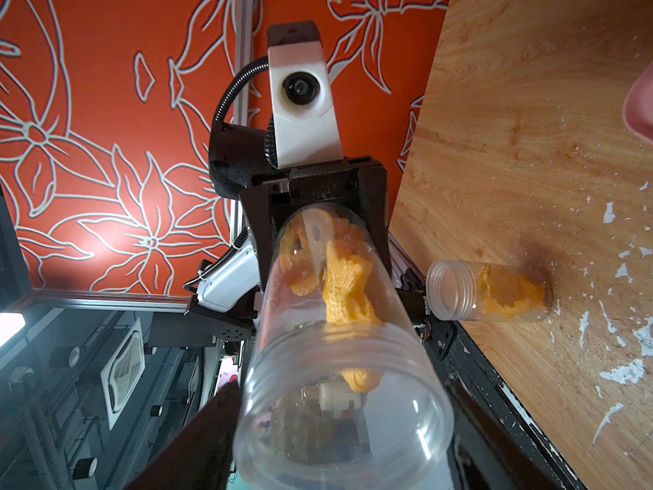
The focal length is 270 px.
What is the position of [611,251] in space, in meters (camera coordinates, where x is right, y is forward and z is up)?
(0.277, 0.250, -0.006)

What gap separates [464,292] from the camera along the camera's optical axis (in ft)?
0.92

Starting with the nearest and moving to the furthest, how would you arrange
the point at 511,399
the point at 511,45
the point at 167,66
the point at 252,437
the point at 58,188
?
the point at 252,437
the point at 511,399
the point at 511,45
the point at 167,66
the point at 58,188

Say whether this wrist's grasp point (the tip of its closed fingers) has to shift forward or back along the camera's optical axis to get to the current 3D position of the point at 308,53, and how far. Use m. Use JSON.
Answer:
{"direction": "forward", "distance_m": 0.043}

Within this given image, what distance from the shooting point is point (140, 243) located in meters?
0.75

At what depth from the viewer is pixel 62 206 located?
0.68 m

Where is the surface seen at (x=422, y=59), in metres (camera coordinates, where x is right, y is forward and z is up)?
(0.234, 0.645, 0.421)

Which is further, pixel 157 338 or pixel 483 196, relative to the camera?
pixel 157 338

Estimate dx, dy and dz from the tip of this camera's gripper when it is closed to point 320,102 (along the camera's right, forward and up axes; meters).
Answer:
(-0.009, 0.057, 0.123)

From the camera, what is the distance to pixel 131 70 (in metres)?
0.59

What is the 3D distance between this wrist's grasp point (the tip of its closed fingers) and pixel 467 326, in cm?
41.3

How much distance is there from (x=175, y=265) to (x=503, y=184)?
796 mm

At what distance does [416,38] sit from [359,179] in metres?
0.64

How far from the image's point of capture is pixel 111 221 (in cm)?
71.2

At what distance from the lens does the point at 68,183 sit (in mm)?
663

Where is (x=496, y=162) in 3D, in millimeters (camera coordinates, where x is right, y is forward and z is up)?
(260, 400, 117)

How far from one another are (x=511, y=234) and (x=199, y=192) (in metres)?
0.68

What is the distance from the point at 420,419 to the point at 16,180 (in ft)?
3.06

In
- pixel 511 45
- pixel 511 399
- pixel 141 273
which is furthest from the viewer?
pixel 141 273

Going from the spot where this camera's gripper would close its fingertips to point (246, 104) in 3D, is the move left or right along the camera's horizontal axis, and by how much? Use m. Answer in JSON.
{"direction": "left", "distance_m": 0.186}

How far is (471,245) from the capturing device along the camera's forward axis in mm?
442

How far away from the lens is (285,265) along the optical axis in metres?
0.14

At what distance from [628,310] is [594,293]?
29mm

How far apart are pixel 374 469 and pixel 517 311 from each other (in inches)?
11.73

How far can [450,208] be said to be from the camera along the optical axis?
1.657ft

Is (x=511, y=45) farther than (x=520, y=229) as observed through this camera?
Yes

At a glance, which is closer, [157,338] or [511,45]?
[511,45]
